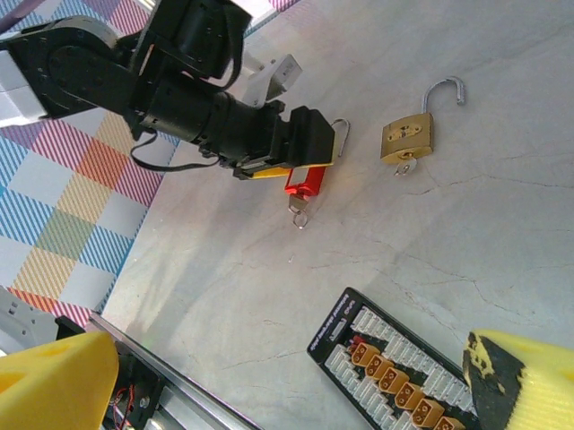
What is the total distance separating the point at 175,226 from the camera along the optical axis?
2.140 feet

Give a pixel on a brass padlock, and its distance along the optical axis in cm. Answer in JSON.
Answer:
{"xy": [408, 139], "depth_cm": 32.2}

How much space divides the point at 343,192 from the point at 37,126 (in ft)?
2.217

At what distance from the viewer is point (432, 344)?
0.247 metres

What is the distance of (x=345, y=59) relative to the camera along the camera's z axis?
487 millimetres

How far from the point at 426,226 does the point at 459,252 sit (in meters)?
0.037

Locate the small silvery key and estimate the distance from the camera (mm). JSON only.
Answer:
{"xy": [297, 207], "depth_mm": 406}

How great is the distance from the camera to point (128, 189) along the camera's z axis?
0.828 meters

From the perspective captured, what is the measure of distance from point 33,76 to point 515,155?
35.5 centimetres

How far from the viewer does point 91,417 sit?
3.28 inches

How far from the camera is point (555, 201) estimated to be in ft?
0.758

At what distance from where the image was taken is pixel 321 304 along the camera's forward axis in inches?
13.10

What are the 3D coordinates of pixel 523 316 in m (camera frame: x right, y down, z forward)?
(0.149, 0.062, 0.216)

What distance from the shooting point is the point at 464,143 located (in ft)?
0.977

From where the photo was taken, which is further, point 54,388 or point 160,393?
point 160,393

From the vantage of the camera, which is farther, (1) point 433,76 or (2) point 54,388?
(1) point 433,76

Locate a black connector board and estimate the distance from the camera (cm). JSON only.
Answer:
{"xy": [395, 367], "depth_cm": 24.1}

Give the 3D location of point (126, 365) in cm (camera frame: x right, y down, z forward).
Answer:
(-22.4, 21.5, 50.3)

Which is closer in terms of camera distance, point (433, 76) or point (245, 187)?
point (433, 76)

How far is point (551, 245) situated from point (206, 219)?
45.9 cm
